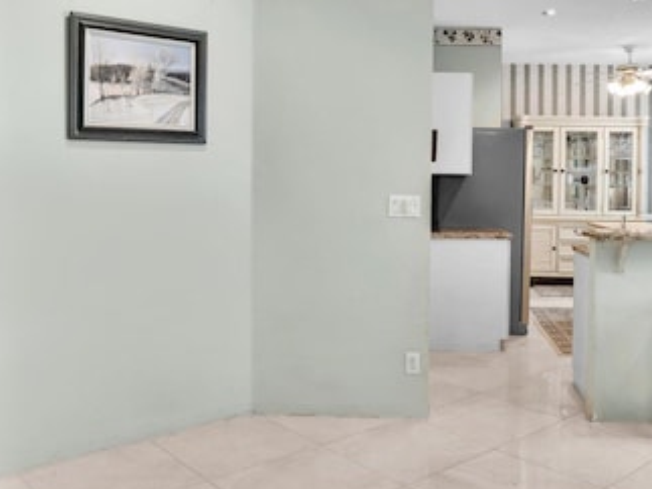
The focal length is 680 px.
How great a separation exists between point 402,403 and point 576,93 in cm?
565

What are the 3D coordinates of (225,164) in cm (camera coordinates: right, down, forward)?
(-51, -43, 364)

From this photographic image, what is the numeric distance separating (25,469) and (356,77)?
7.83 ft

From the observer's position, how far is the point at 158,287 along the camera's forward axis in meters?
3.53

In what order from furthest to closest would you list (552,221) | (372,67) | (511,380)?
(552,221), (511,380), (372,67)

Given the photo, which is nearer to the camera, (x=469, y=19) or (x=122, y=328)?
(x=122, y=328)

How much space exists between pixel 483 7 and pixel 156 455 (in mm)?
4180

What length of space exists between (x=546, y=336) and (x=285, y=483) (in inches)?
128

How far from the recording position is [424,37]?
3.51 meters

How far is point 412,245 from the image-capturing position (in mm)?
3639

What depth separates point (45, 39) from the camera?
3112 millimetres

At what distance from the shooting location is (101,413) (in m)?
3.45

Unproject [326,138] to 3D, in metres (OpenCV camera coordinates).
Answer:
(0.01, -0.57, 3.64)

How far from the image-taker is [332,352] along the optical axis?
376 centimetres

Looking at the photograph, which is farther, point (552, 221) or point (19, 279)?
point (552, 221)

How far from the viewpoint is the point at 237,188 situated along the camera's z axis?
3.69m

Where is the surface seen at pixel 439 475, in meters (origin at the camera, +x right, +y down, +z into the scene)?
(0.50, 1.00, 3.02)

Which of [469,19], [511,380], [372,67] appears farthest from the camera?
[469,19]

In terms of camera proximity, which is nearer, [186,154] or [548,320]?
[186,154]

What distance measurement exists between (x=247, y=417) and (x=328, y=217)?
45.5 inches

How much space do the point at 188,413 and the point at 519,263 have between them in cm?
298

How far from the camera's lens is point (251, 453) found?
10.9 feet

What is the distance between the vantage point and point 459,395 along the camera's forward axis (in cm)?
412
